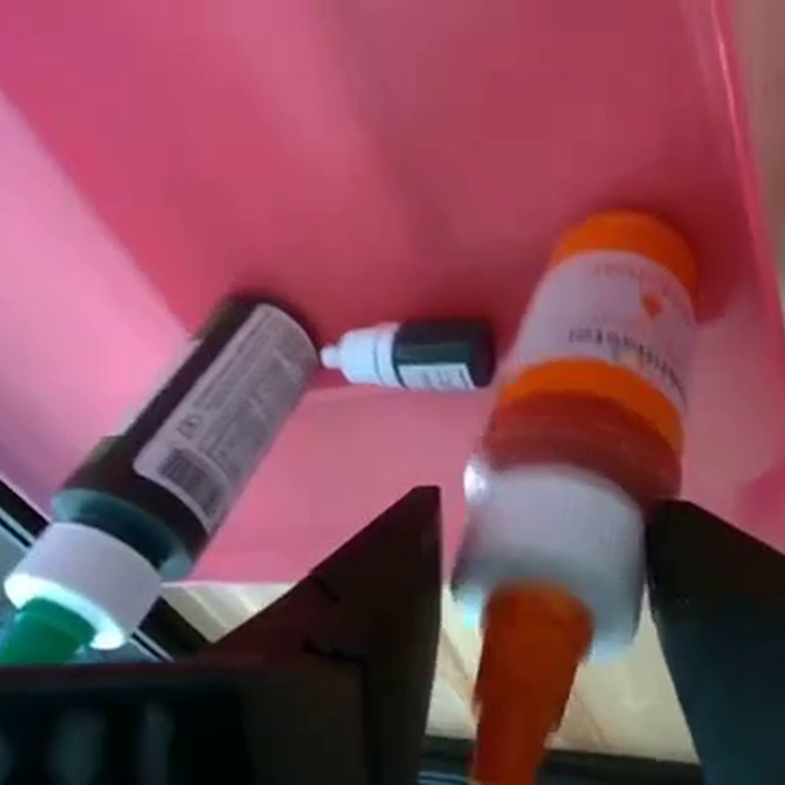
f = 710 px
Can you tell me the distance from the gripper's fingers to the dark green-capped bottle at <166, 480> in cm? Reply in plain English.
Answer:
From the end effector fingertips to the dark green-capped bottle at <166, 480> it is 10 centimeters.
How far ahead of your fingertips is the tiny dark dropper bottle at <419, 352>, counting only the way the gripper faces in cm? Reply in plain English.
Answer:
The axial distance from the jaws to the tiny dark dropper bottle at <419, 352> is 8 centimeters.
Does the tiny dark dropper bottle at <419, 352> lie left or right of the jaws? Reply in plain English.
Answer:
Measured against the claw, the tiny dark dropper bottle at <419, 352> lies left.
